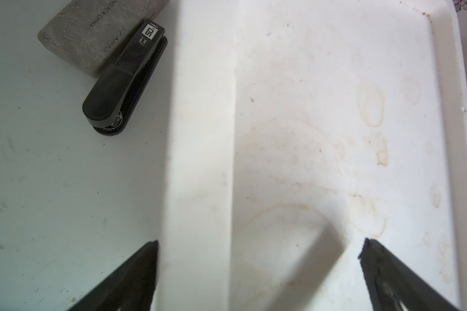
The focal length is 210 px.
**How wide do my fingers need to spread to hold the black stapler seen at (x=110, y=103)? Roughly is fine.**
5 cm

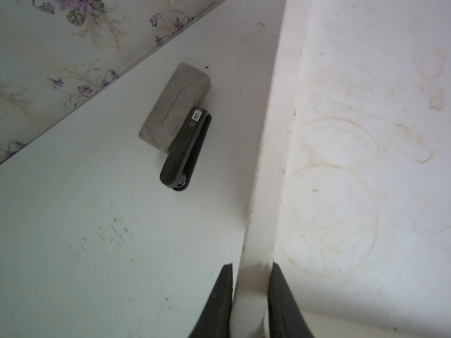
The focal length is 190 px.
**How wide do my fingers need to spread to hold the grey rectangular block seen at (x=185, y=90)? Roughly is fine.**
7 cm

